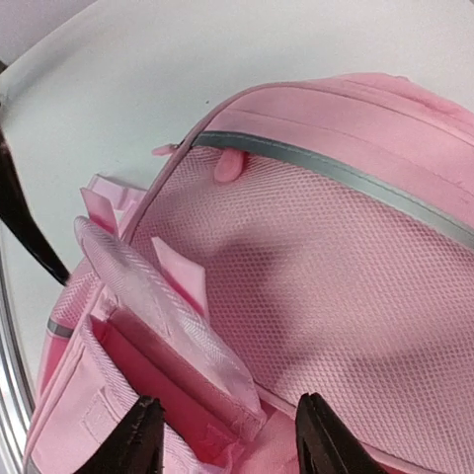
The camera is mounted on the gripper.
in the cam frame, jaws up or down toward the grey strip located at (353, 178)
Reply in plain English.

To aim directly at the grey strip located at (353, 178), the end effector must shift, in its own camera frame, up.

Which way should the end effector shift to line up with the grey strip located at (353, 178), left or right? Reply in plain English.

To bring the tool in line with the grey strip located at (353, 178), nudge it right.

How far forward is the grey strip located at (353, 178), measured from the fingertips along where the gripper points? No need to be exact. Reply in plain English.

Counting only the direction the gripper points, the grey strip located at (353, 178) is ahead of the jaw tips by 7cm.

